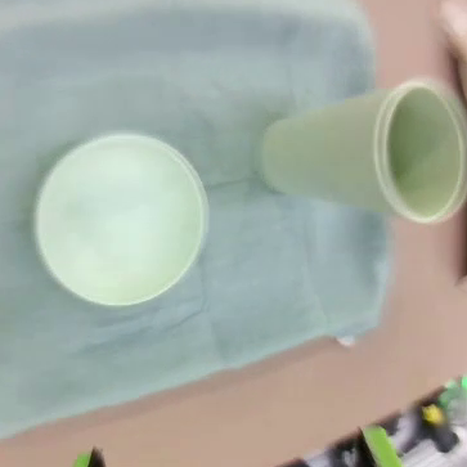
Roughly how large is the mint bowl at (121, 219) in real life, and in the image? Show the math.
True size ≈ 12.7 cm
Edges: (120, 133), (120, 306)
Size in pixels = 306 - 133 = 173 px
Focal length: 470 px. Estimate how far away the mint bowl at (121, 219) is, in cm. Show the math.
Depth = focal length × true size / size in pixels = 470 × 12.7 / 173 = 34.5 cm
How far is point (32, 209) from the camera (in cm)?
32.1
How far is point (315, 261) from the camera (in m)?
0.434
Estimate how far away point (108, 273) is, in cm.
33.6
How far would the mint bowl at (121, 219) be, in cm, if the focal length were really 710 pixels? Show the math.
Depth = focal length × true size / size in pixels = 710 × 12.7 / 173 = 52.1 cm
